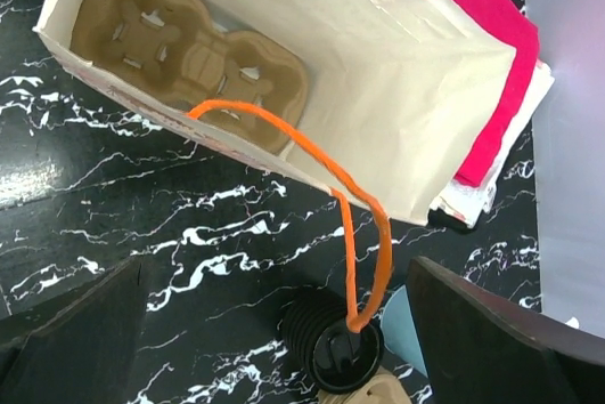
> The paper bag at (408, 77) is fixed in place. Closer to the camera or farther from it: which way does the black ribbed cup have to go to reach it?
closer
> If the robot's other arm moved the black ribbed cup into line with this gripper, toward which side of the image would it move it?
left
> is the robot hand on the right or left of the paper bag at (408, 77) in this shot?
left
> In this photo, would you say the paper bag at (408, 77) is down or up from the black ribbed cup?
up
